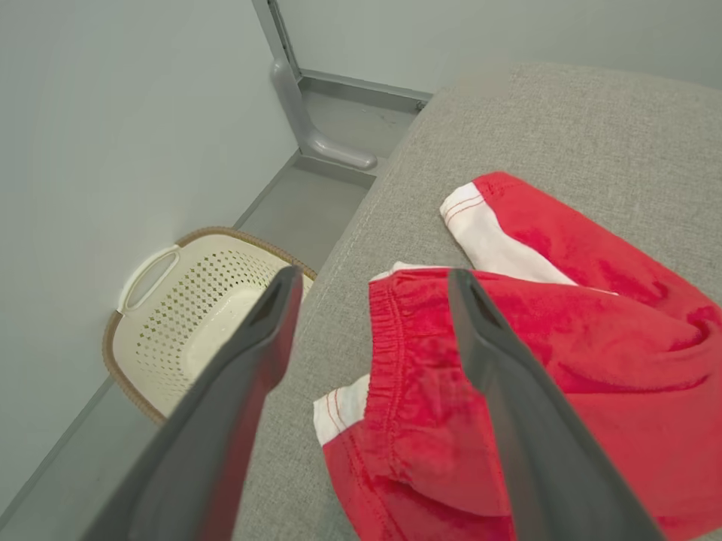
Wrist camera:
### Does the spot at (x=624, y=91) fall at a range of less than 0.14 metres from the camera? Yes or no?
no

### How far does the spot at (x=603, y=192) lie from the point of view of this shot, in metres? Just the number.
0.242

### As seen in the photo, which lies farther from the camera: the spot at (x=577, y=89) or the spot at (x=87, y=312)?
spot at (x=87, y=312)

